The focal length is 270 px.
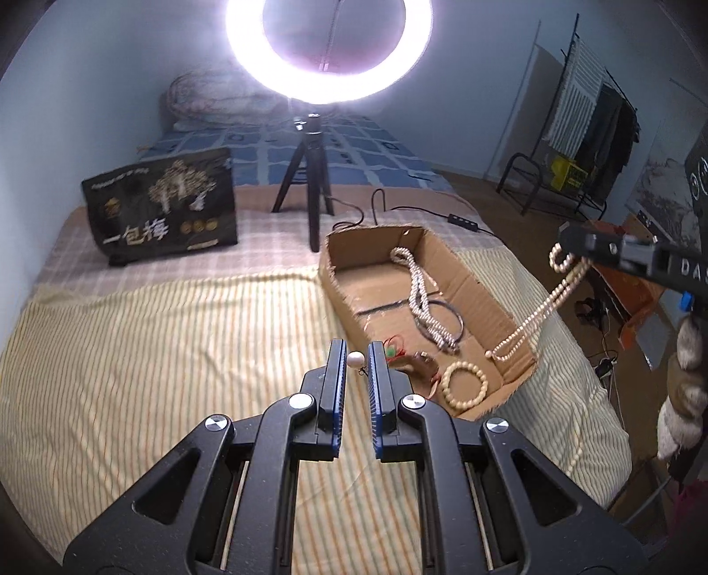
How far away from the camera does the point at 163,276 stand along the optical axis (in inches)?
12.18

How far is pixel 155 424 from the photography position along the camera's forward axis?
0.182 meters

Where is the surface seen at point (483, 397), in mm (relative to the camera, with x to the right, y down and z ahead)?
(147, 135, 265)

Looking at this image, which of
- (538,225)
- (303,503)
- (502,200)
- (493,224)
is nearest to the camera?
(303,503)

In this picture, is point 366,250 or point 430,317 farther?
point 366,250

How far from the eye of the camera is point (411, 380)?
10.69 inches

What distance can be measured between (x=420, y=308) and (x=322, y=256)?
0.143 meters

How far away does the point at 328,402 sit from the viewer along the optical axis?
3.07 inches

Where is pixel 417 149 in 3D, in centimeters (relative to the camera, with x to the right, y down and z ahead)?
(44.2, -91.5, 173.3)

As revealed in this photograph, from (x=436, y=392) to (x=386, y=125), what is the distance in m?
1.713

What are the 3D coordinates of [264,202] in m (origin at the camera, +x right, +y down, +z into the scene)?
(-0.170, -0.145, 0.481)

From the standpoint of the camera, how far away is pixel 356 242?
1.180 ft

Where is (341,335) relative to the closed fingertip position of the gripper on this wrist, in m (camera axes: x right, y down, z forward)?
(-0.014, 0.028, 0.175)

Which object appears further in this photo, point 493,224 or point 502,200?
point 502,200

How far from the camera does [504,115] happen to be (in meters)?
1.606

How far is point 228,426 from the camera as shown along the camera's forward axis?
6.4cm

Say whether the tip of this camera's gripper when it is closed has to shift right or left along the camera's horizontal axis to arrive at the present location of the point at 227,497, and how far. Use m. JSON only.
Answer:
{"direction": "left", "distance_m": 0.033}

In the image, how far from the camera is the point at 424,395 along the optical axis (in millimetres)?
258

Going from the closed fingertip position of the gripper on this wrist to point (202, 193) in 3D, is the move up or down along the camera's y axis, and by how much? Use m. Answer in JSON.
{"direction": "up", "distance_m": 0.151}

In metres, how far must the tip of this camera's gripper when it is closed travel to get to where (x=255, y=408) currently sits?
0.159

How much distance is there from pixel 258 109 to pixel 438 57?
1.227m

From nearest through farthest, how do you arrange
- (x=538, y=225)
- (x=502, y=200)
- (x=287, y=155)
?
(x=287, y=155) < (x=538, y=225) < (x=502, y=200)

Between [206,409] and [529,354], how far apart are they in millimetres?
343

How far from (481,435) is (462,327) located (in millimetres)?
292

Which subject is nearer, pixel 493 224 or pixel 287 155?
pixel 287 155

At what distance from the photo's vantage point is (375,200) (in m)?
0.560

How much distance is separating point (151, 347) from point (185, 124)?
984mm
